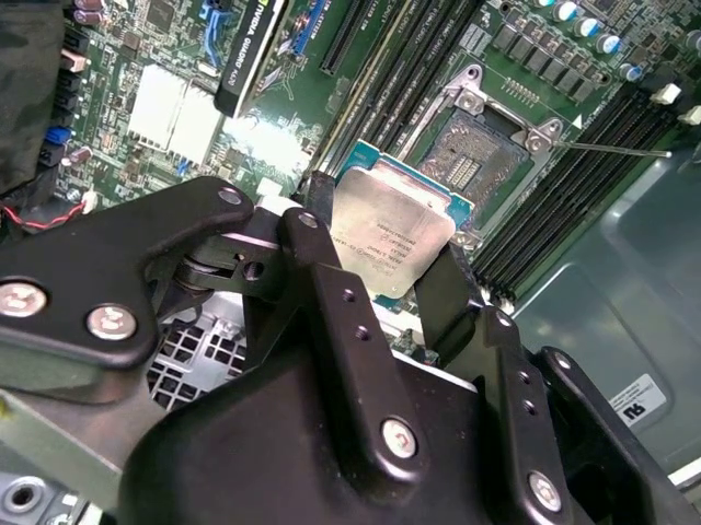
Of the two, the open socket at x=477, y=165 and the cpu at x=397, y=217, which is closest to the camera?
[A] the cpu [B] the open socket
[A]

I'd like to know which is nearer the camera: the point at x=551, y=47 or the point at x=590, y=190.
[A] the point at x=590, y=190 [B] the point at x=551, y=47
[B]

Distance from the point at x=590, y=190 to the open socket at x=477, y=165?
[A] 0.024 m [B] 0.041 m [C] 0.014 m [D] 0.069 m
[D]

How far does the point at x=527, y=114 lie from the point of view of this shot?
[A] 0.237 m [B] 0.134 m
[A]

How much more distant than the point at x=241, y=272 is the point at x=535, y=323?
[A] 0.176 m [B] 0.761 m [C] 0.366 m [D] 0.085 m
[A]

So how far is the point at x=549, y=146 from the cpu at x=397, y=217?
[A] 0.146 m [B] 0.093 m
[A]

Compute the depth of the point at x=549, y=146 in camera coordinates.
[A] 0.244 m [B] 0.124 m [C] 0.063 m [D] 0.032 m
[A]

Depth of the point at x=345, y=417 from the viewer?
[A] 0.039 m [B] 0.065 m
[B]

